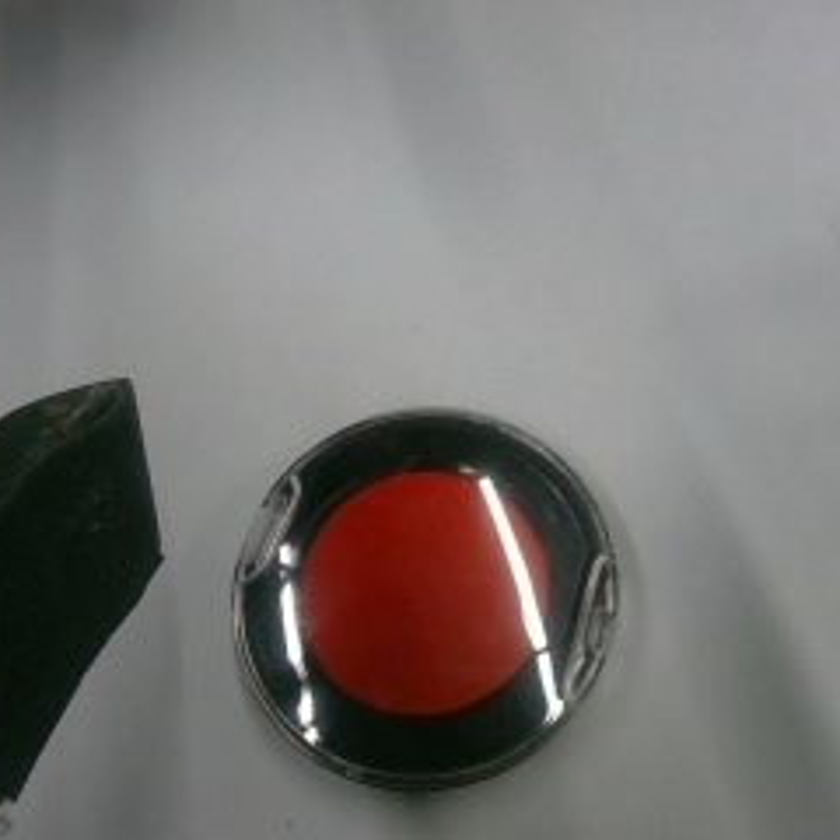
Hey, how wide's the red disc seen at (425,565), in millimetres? 38
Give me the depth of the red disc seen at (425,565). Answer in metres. 0.122
